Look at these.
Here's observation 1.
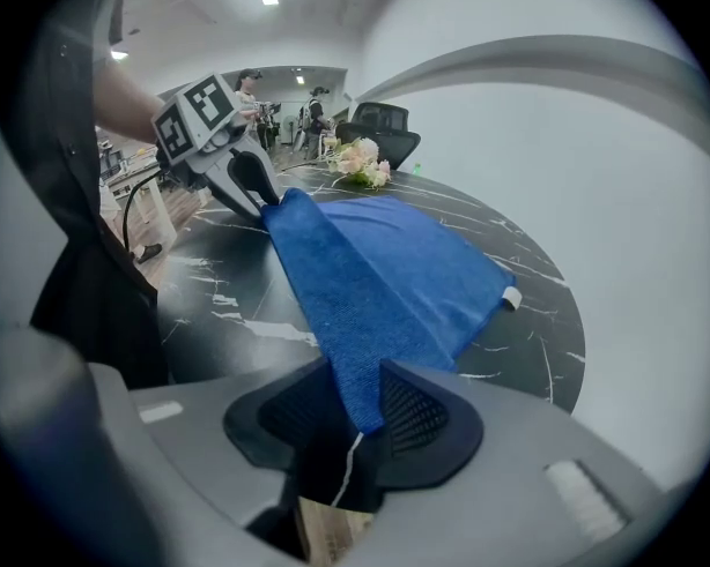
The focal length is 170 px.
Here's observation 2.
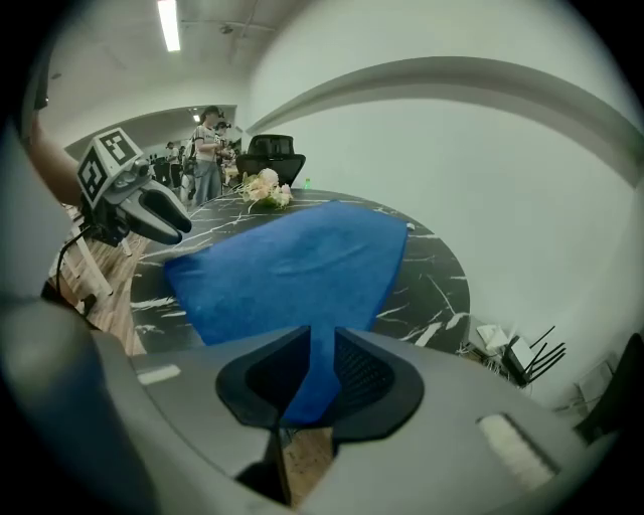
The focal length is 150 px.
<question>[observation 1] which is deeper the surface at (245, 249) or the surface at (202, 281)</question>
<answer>The surface at (245, 249) is deeper.</answer>
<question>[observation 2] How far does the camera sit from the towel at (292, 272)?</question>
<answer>21.5 centimetres from the camera.</answer>
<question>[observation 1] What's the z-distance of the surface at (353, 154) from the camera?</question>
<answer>I'd estimate 34.8 centimetres.</answer>
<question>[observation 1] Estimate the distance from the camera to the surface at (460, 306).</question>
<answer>Looks like 15.9 centimetres.</answer>
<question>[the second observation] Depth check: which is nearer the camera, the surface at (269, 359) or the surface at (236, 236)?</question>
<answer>The surface at (269, 359) is nearer.</answer>
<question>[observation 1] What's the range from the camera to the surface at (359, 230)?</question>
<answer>I'd estimate 23.3 centimetres.</answer>
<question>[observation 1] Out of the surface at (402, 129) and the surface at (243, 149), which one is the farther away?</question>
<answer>My answer is the surface at (402, 129).</answer>
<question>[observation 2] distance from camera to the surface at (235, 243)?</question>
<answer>Depth: 25.9 centimetres.</answer>
